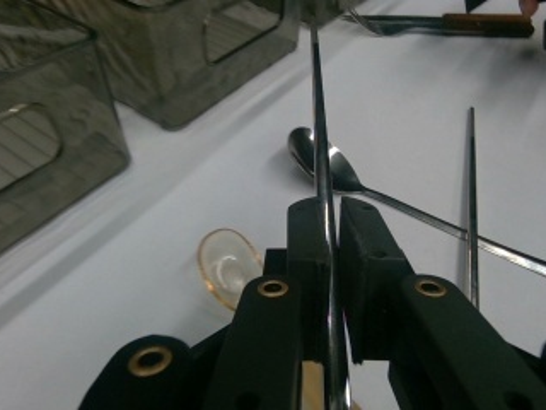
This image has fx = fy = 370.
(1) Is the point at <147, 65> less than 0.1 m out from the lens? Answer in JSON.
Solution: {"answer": false}
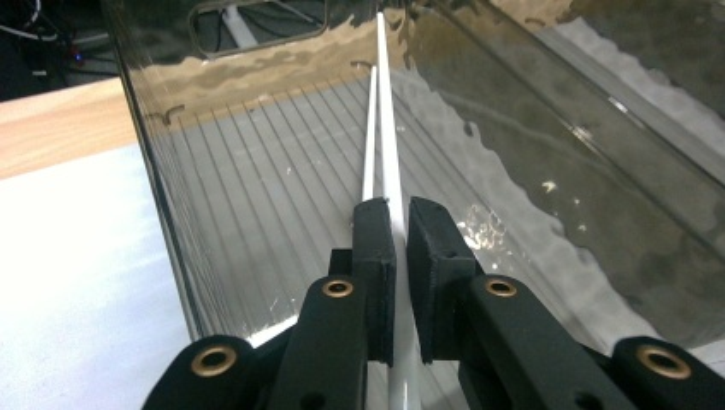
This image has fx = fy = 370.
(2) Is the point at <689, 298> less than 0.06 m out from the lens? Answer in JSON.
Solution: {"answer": false}
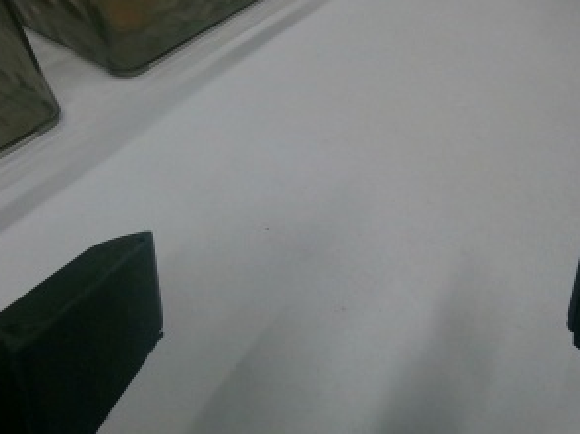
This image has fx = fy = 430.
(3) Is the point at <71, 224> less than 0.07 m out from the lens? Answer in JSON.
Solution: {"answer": false}
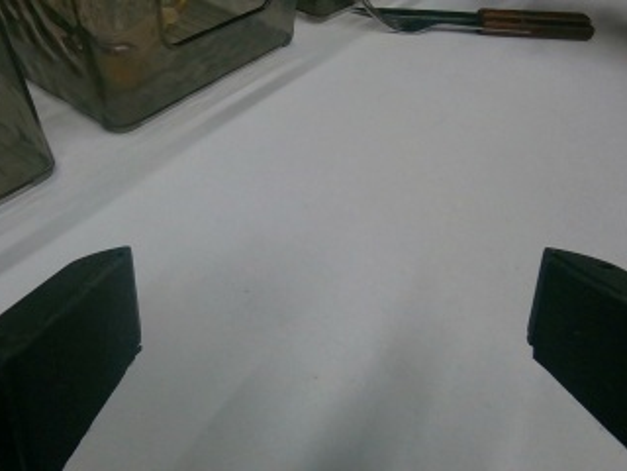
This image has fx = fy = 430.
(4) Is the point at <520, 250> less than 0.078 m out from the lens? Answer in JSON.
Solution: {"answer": false}
